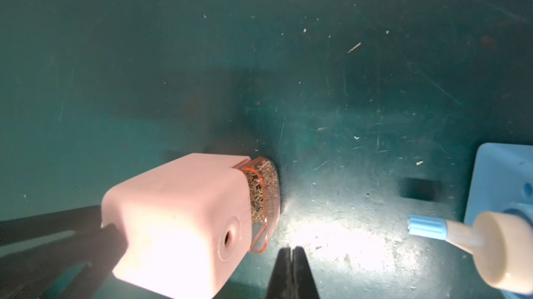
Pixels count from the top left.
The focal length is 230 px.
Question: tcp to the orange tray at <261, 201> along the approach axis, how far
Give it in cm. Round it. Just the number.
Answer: 5

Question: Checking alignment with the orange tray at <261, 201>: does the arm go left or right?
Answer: left

